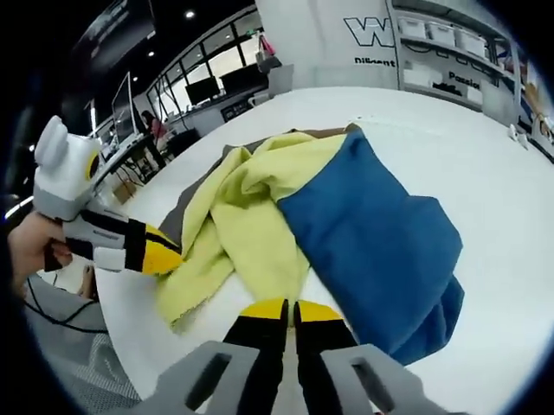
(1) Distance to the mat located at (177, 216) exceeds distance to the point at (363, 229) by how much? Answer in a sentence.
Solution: The mat located at (177, 216) sits deeper in the scene than the point at (363, 229), by 8.8cm.
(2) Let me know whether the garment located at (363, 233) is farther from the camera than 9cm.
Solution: yes
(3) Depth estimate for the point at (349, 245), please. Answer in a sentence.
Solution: The distance between the lens and the point at (349, 245) is 13.5cm.
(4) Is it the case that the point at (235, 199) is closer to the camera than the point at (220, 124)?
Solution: yes
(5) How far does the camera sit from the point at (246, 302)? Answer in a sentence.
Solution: In this image, the depth of the point at (246, 302) is roughly 13.1cm.
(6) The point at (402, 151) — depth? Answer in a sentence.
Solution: From the look of it, the point at (402, 151) is 22.6cm from the camera.
